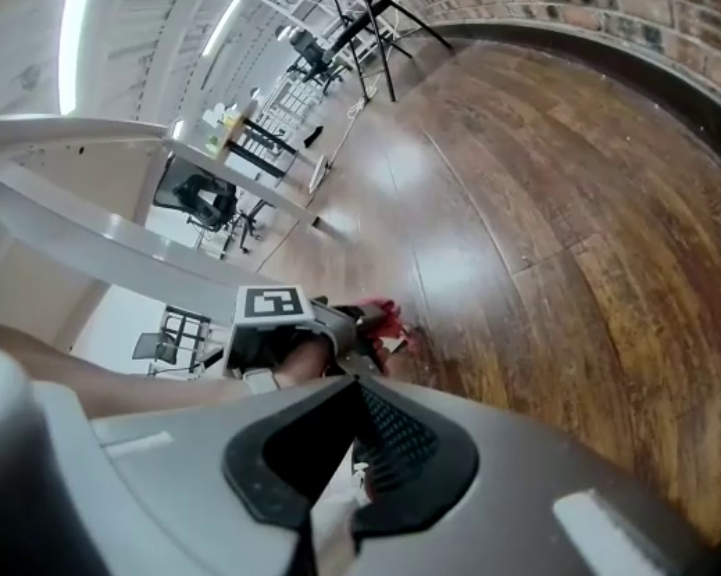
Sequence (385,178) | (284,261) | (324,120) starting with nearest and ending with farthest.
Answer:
1. (385,178)
2. (284,261)
3. (324,120)

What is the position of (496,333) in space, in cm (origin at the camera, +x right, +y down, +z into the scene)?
(21.4, 7.5, 29.6)

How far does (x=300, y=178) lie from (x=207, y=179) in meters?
0.871

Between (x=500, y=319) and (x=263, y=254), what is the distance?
5.165ft

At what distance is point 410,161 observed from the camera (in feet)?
1.895

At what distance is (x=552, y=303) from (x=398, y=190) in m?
0.487

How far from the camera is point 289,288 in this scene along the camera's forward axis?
8.29 inches

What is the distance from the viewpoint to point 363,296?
55.0 centimetres

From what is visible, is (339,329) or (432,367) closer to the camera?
(339,329)

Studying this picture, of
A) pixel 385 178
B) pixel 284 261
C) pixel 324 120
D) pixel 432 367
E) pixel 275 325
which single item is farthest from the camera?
pixel 324 120

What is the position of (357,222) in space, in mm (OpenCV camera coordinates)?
(-9, -219, 683)

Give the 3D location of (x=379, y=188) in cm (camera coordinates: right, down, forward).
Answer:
(6.5, -33.3, 65.3)

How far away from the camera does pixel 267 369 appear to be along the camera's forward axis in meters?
0.156

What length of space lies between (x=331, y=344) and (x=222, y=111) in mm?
2776

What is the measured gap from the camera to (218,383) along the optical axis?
0.132 meters

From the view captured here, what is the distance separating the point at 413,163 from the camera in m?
0.567

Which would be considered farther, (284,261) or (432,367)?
(284,261)

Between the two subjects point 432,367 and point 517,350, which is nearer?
point 517,350

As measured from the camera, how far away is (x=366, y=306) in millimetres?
270

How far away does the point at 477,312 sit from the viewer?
0.330 metres

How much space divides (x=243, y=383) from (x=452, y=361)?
1.042 feet

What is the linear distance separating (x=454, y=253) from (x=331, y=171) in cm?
93.3

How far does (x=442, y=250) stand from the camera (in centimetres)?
41.6
